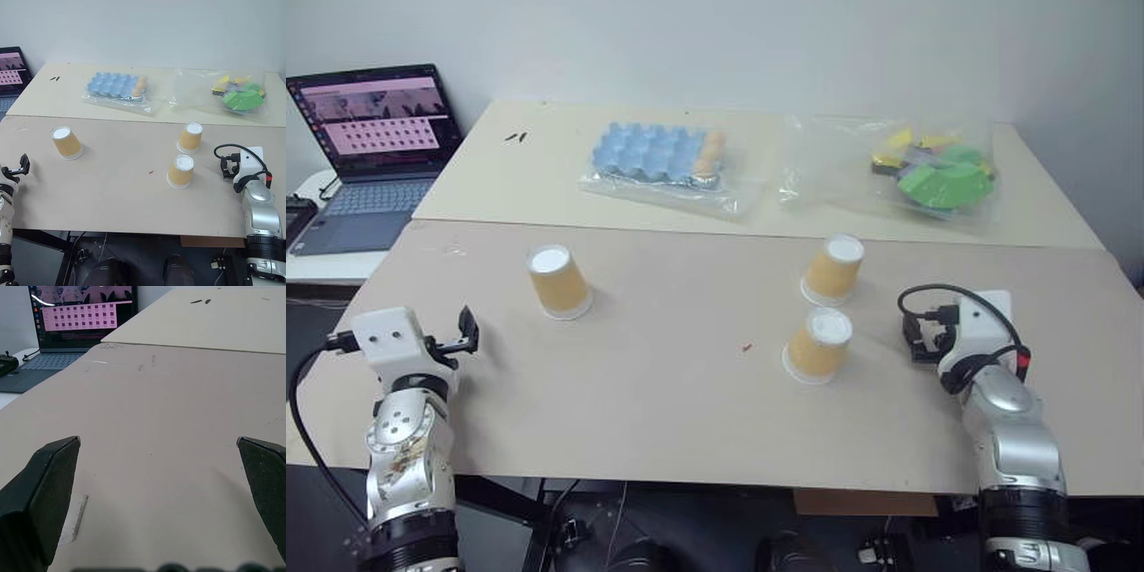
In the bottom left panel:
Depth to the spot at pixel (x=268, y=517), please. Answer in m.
roughly 0.082 metres
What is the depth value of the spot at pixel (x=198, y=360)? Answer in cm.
roughly 26.7 centimetres
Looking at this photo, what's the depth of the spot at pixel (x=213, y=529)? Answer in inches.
roughly 4.2 inches
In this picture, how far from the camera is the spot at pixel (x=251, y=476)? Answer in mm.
roughly 94 millimetres
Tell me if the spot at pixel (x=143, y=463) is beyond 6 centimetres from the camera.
yep
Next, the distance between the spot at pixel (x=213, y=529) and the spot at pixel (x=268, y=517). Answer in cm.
roughly 3.0 centimetres
